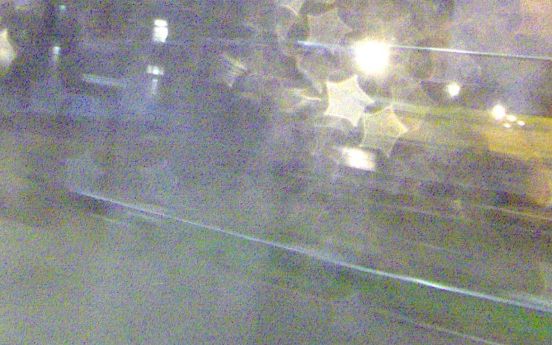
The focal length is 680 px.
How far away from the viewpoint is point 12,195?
897 centimetres

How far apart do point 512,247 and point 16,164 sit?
7.87m

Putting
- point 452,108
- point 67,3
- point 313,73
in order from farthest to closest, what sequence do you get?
point 67,3 > point 313,73 > point 452,108

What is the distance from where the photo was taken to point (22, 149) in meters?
13.8

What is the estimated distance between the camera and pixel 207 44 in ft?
7.02

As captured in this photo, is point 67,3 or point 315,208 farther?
point 67,3

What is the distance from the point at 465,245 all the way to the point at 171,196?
4.07 m

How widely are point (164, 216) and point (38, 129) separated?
14.2 m

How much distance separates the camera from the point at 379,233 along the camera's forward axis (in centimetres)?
873

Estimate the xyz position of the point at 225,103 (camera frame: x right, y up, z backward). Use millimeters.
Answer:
(-160, 212, -2151)

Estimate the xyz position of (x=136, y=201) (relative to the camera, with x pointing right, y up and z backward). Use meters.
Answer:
(-1.89, -0.39, -9.10)

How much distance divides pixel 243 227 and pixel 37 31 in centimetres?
5314

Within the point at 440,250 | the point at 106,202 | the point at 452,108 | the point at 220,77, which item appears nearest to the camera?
the point at 220,77

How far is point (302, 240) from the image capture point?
296 inches

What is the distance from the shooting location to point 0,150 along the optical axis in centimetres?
1274

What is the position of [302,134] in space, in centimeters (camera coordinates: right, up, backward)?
(52, 78, -1461)

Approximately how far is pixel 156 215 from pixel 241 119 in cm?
619

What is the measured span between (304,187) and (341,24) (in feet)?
11.2

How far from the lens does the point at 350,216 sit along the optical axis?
32.2 feet

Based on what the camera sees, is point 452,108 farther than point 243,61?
Yes

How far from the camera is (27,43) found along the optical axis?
55.8m

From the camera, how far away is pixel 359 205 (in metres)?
10.9

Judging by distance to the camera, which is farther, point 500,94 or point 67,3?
point 67,3
